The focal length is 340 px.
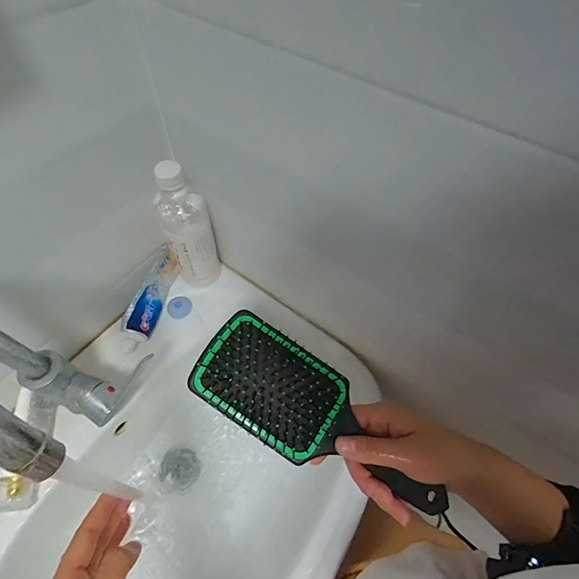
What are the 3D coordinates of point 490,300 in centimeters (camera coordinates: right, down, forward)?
(18.5, 1.0, 31.7)

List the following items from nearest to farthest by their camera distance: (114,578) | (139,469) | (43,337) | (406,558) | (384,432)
(114,578) → (384,432) → (406,558) → (43,337) → (139,469)

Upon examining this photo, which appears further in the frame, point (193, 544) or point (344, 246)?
point (193, 544)

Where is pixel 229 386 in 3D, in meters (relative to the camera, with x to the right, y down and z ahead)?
(-0.047, 0.076, 0.270)

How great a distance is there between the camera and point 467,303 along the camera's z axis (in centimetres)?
33.5

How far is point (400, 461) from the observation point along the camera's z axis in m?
0.26

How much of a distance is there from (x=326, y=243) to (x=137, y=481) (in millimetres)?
440

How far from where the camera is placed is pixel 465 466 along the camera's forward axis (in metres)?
0.26

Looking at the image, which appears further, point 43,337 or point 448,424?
point 448,424

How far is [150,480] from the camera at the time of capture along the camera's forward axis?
52.0 centimetres

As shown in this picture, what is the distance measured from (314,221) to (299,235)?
1.48 inches

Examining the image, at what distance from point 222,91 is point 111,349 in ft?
1.20

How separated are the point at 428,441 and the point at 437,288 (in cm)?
14.8

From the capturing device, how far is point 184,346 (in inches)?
20.51

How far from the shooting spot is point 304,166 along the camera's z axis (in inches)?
12.92

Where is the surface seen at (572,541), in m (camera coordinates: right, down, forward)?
(0.217, 0.193, 0.264)

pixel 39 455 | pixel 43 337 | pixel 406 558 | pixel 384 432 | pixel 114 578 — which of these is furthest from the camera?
pixel 43 337

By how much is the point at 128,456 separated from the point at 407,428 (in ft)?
1.46

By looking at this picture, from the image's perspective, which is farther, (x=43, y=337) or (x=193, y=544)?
(x=193, y=544)

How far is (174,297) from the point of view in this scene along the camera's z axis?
54.6 centimetres

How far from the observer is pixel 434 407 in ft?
1.56

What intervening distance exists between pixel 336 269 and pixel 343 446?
0.675 ft

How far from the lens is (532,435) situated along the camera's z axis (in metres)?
0.41
